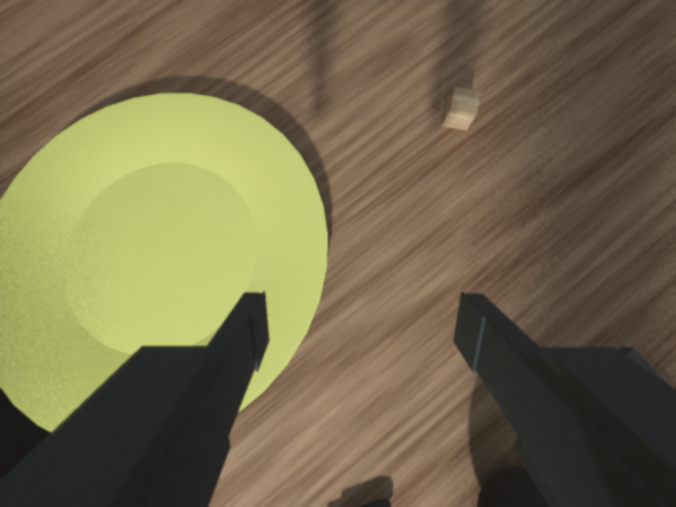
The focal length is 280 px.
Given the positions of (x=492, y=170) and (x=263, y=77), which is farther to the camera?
(x=263, y=77)

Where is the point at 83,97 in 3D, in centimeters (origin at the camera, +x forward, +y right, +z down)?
(25.4, -22.9, -14.1)

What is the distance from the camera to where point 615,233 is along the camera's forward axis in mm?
207

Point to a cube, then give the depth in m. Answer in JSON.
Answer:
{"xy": [462, 108], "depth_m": 0.211}

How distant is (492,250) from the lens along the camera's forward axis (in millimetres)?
208

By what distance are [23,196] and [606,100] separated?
1.545ft

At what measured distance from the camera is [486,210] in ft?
0.705

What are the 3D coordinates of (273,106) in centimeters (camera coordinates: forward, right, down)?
(24.3, -5.6, -12.7)

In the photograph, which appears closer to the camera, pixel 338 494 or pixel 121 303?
pixel 338 494

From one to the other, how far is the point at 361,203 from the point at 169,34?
24.6cm

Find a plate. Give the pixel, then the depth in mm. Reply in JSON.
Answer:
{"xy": [152, 245], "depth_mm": 218}

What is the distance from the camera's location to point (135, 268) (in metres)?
0.215

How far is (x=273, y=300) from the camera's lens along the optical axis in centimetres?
19.8

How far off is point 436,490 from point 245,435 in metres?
0.130

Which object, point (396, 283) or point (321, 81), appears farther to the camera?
point (321, 81)

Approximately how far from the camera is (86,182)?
0.228m

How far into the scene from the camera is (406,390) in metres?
0.192

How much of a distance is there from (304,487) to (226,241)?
0.581ft

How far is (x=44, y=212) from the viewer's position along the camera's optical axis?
0.726ft
